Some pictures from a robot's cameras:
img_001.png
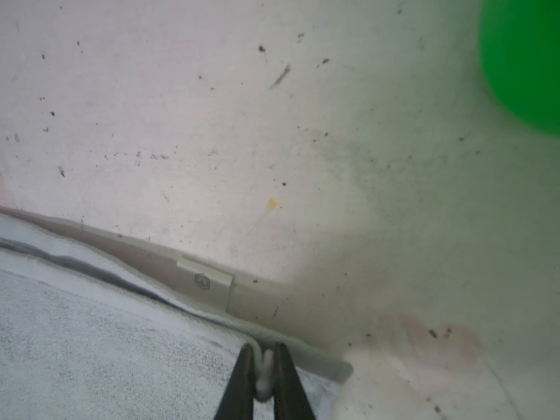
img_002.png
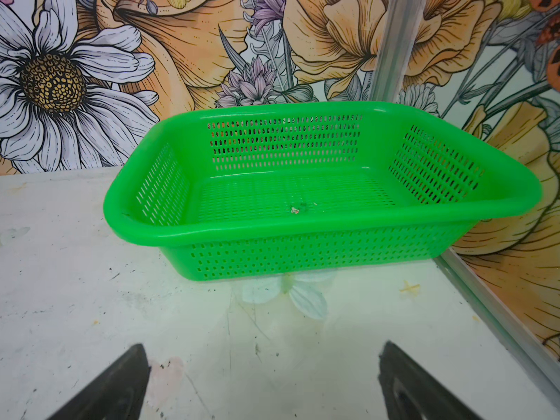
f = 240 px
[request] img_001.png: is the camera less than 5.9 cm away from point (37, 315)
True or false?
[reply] false
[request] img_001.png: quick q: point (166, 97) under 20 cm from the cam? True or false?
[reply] true
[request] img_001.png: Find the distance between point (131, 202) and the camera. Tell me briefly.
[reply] The z-distance from the camera to point (131, 202) is 12.0 cm.
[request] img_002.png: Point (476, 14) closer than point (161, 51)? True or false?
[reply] true
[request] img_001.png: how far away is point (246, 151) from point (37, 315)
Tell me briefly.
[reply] distance from point (37, 315) to point (246, 151) is roughly 17.1 cm
